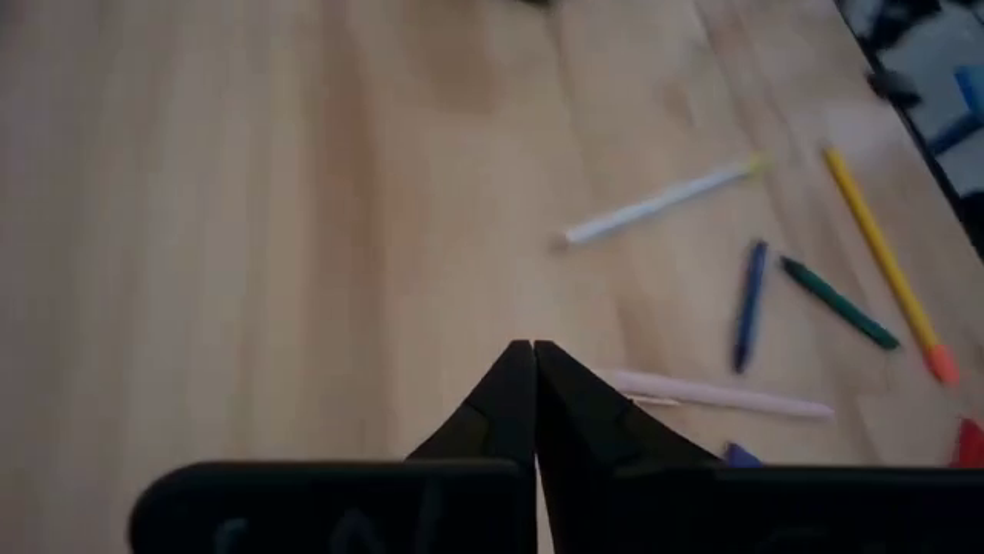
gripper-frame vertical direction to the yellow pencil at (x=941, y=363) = Down
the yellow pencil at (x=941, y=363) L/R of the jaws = Right
